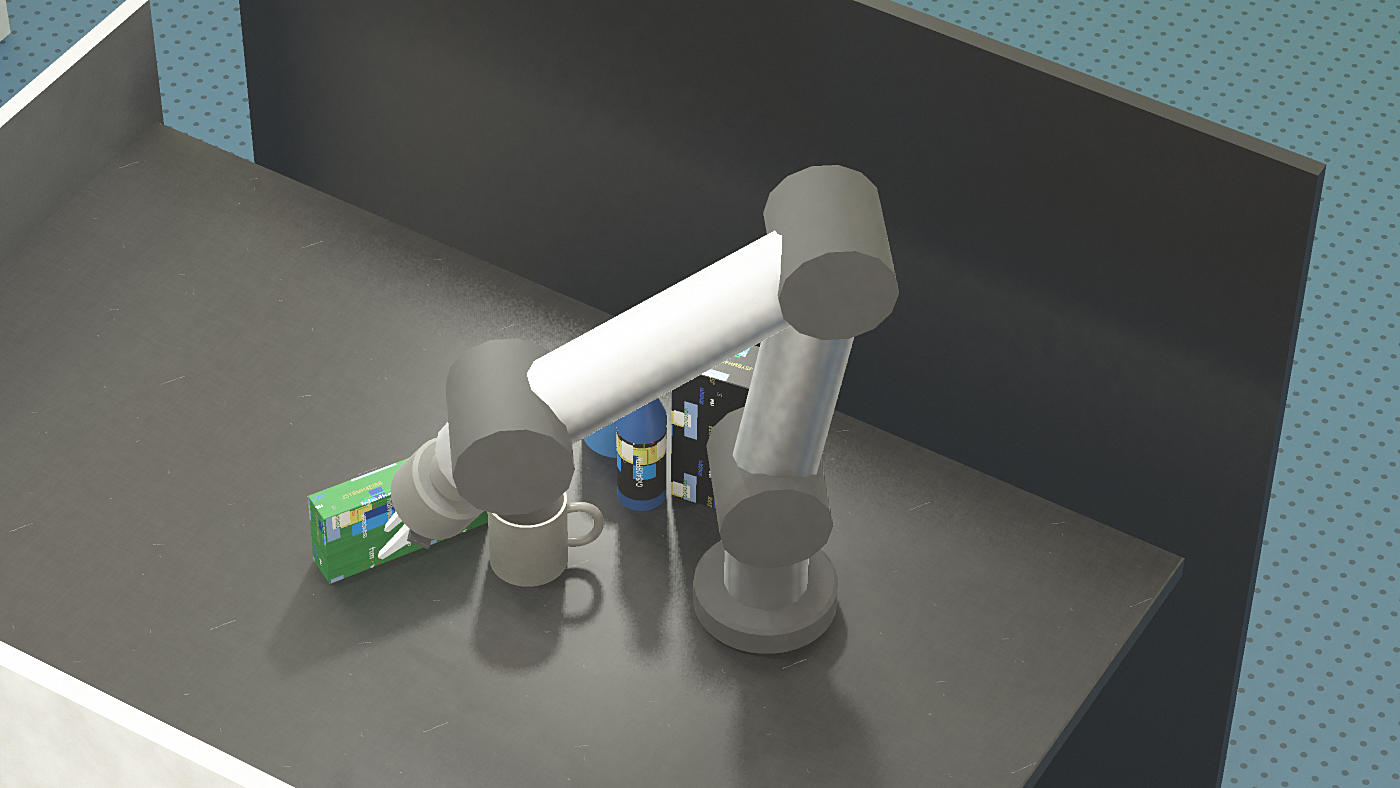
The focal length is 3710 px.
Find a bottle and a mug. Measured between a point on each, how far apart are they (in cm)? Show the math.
Bottle: pixel (642, 457), depth ≈ 375.3 cm
Mug: pixel (537, 542), depth ≈ 368.7 cm
Offset across the image ≈ 13.3 cm
Depth offset = 375.3 − 368.7 = 6.6 cm
Total distance = √(offset across the image² + depth offset²) = √(13.3² + 6.6²) = 14.8 cm
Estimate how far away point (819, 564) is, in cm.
370.8
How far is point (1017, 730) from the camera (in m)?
3.60
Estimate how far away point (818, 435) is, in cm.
351.0
